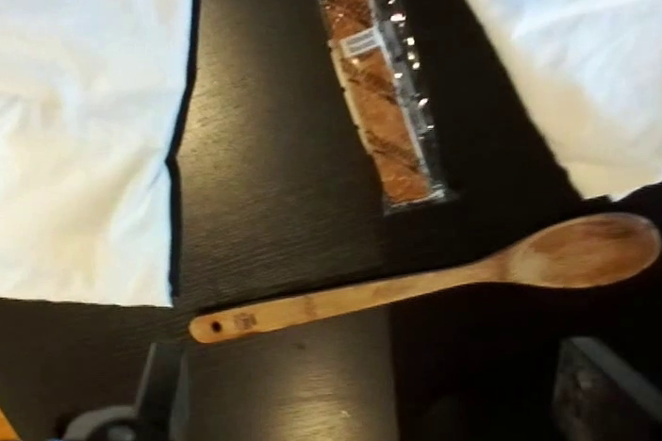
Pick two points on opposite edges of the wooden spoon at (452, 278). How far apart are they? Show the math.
True size ≈ 30.6 cm
Endpoints: (189, 331), (660, 237)
Size in pixels = √((660 − 189)² + (331 − 237)²) = 480 px
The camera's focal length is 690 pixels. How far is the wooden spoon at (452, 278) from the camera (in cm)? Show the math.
Depth = focal length × true size ÷ size in pixels = 690 × 30.6 ÷ 480 = 44.0 cm
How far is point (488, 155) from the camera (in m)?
0.408
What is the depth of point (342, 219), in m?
0.444
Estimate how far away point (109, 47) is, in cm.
40.0
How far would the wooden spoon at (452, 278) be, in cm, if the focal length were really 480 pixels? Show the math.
Depth = focal length × true size ÷ size in pixels = 480 × 30.6 ÷ 480 = 30.6 cm
